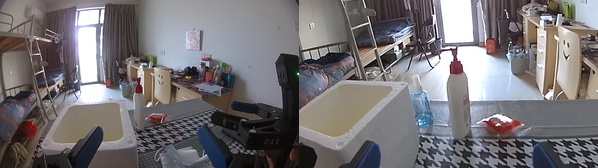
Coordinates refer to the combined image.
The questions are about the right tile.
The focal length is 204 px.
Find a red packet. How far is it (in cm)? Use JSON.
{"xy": [500, 123], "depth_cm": 43.8}
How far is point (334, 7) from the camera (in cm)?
270.7
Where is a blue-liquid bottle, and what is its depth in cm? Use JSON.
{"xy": [421, 103], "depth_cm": 47.9}
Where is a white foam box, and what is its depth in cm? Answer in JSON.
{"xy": [356, 136], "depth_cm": 21.8}
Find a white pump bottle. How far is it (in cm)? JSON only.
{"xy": [458, 96], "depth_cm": 40.0}
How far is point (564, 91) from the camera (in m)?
1.221
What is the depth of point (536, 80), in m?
2.242
